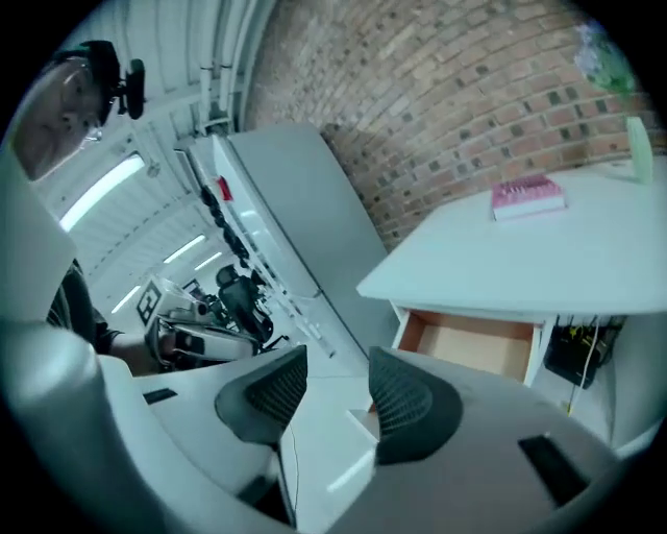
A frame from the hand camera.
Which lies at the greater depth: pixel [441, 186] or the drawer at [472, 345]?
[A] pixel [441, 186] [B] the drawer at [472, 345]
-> [A] pixel [441, 186]
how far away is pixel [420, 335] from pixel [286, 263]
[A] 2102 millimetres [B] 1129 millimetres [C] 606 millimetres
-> [C] 606 millimetres
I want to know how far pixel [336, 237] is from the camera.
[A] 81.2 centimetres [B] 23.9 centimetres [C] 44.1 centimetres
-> [A] 81.2 centimetres
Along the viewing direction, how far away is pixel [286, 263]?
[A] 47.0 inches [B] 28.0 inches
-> [B] 28.0 inches
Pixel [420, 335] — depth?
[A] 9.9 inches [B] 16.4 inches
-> [B] 16.4 inches
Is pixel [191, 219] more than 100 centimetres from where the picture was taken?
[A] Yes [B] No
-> [A] Yes
